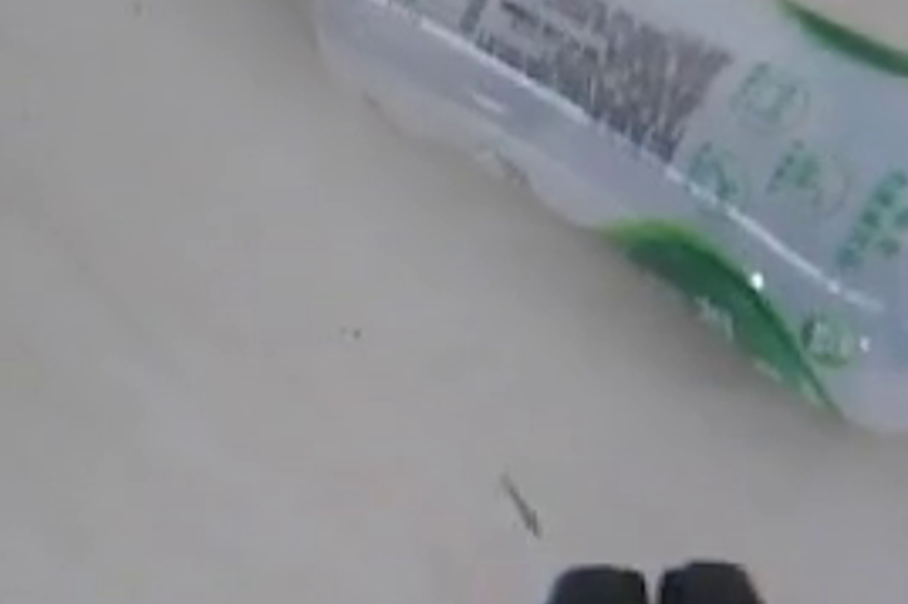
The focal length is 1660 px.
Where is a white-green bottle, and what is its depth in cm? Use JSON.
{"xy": [835, 194], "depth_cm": 28.0}
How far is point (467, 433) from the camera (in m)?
0.351
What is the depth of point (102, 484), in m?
0.372
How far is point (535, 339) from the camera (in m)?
0.353
